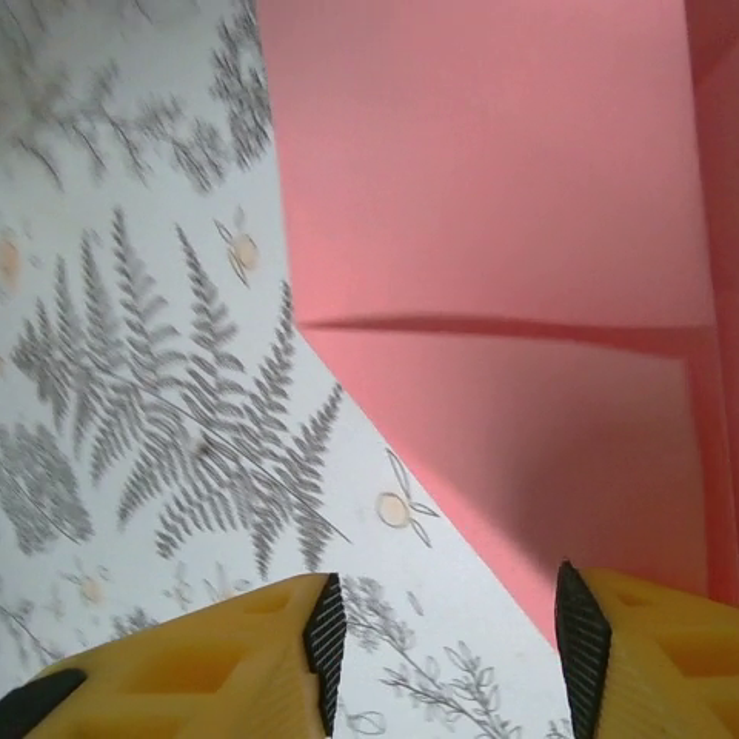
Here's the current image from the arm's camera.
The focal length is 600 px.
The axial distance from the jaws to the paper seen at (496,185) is 2 in.
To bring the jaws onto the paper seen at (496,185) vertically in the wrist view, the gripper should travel 2 in up.
